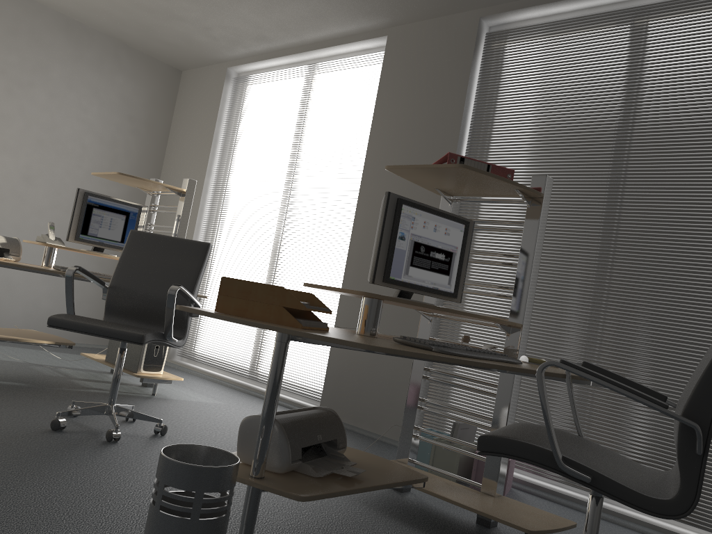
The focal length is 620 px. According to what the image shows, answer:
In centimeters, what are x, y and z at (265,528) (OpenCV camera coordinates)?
(-32, 93, 219)

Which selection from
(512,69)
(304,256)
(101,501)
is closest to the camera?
(101,501)

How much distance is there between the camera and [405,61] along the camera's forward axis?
180 inches

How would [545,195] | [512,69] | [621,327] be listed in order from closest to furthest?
1. [545,195]
2. [621,327]
3. [512,69]

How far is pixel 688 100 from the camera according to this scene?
3309mm

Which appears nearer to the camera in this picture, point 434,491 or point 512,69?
point 434,491

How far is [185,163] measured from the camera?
6218 mm

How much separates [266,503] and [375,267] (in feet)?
3.40

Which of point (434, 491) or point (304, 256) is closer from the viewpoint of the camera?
point (434, 491)

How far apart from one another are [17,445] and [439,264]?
195cm

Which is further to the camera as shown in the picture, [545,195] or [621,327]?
[621,327]

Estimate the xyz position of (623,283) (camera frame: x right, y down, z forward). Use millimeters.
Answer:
(1458, 89, 3362)

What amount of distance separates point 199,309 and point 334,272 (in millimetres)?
2937

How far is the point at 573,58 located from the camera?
377 centimetres

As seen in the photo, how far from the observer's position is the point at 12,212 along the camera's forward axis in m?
5.43

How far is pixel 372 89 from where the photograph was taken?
15.9 ft

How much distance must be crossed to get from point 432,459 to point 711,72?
2.56 m

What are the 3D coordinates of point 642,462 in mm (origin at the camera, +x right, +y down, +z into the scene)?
(1465, 996, 3149)

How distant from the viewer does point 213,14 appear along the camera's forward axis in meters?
5.04

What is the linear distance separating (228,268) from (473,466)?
3.09 metres

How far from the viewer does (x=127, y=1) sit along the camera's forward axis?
201 inches

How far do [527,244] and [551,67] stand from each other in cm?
167

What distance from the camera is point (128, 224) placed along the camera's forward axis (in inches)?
178
